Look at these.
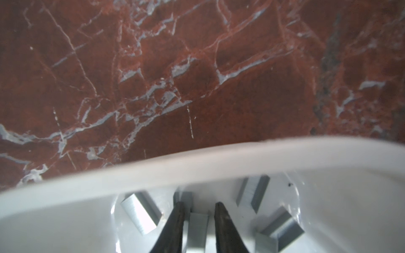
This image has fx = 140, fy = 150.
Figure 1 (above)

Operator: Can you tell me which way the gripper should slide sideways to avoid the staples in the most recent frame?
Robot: Right
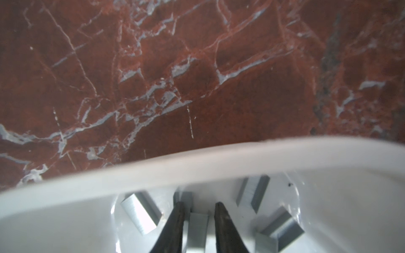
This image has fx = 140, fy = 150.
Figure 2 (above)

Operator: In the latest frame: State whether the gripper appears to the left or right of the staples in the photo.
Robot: Right
